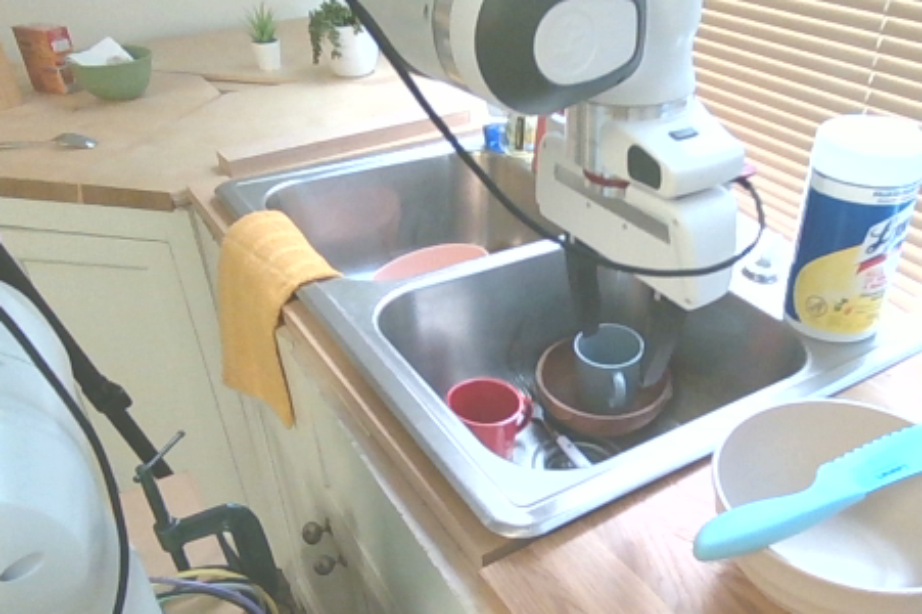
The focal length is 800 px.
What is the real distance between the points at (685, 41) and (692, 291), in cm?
15.6
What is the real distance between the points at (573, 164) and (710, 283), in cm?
15.1
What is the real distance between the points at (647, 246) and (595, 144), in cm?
7.9
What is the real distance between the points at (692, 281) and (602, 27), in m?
0.170
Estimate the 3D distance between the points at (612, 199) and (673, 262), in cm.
7.6
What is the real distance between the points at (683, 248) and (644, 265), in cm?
5.1
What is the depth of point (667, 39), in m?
0.490
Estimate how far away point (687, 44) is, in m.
0.505
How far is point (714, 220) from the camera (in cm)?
51.5
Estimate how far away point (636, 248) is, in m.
0.574
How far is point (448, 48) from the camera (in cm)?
45.9
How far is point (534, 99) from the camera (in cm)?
45.0
